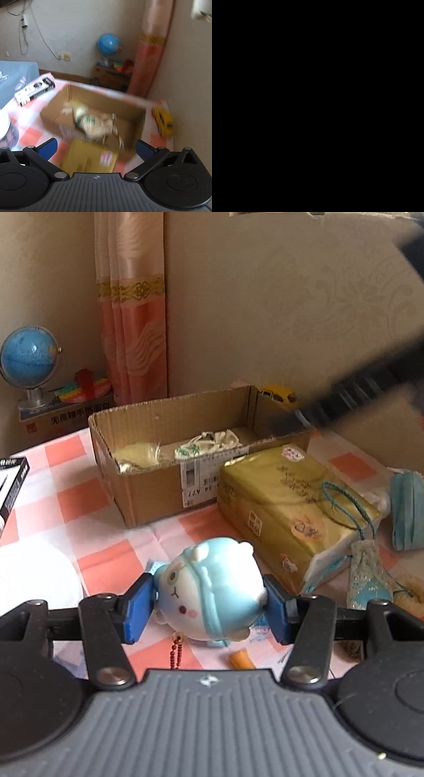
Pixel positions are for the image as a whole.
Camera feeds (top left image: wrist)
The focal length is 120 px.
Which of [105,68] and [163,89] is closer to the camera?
[163,89]

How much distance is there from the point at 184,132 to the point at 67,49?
1.312 meters

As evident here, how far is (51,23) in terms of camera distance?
99.3 cm

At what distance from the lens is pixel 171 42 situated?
513 mm

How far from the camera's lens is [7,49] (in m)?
1.260

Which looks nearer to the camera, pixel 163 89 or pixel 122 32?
pixel 163 89

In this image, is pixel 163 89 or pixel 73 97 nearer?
pixel 73 97

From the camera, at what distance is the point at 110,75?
1.019m

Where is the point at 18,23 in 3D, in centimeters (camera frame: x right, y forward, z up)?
(-108.2, 97.3, 109.4)

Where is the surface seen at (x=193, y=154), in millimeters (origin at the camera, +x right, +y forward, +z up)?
(68, 69, -36)

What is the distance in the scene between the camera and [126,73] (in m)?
0.964

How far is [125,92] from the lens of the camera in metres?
1.086

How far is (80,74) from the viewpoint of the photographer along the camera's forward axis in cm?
137.0

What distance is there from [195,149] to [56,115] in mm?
365

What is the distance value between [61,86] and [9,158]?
41.5 centimetres

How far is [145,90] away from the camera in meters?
0.849

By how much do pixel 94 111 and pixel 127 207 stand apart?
328 millimetres
